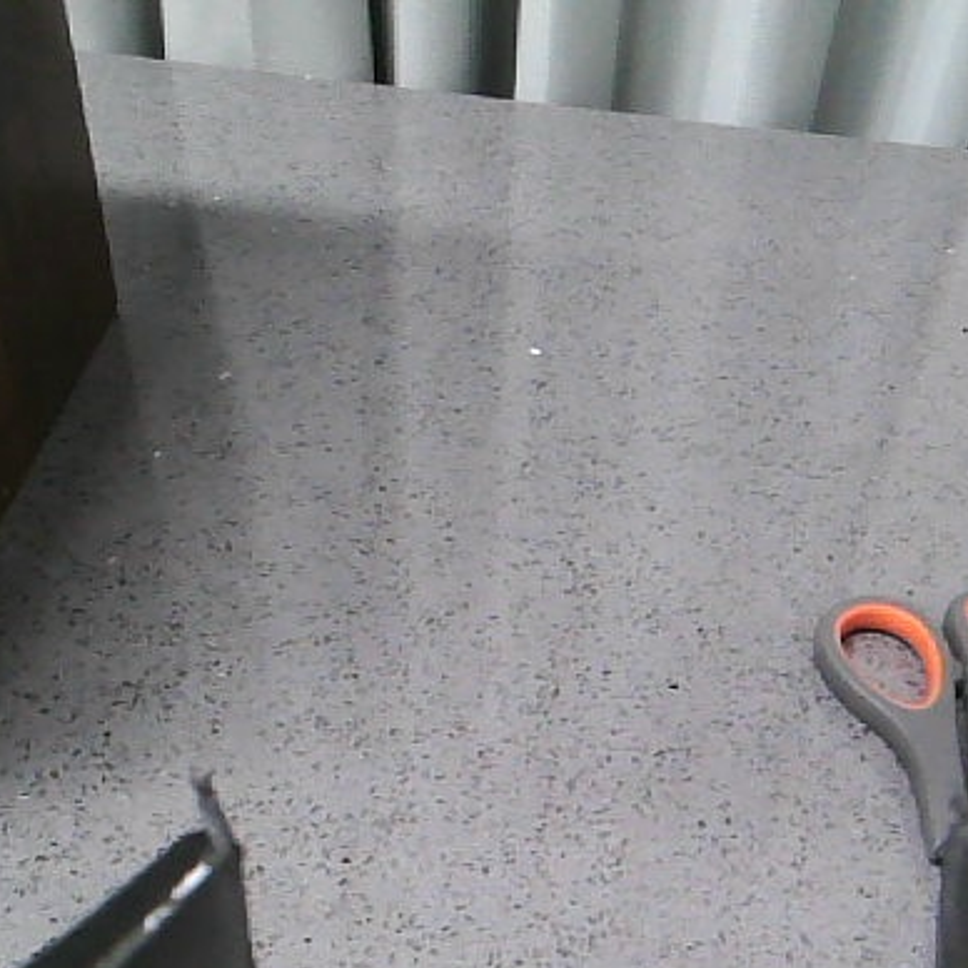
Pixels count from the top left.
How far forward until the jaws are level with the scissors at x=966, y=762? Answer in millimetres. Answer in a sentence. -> Along the gripper's pointing direction, the scissors at x=966, y=762 lies ahead of the fingertips by 207 millimetres.
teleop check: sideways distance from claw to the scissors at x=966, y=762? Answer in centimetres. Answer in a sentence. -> The lateral shift required before the jaws line up with the scissors at x=966, y=762 is 11 centimetres to the right.
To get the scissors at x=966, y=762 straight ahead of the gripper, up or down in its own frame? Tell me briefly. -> The gripper should go down.
